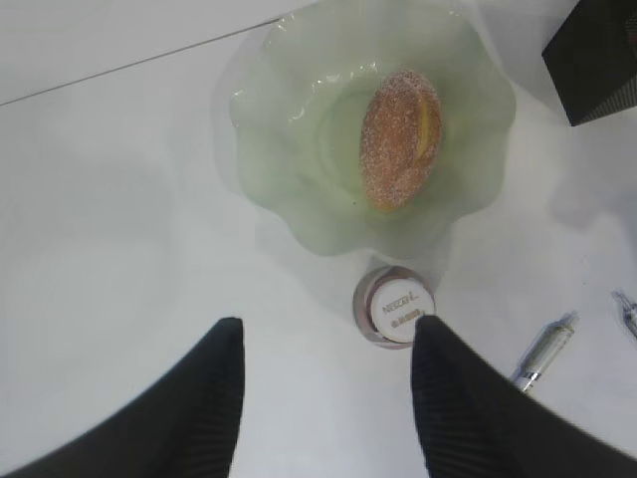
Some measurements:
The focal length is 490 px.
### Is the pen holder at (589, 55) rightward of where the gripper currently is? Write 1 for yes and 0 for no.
1

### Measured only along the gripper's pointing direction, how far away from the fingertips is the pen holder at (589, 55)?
28.0 centimeters

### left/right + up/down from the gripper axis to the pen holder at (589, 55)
19.3 centimeters to the right and 5.7 centimeters up

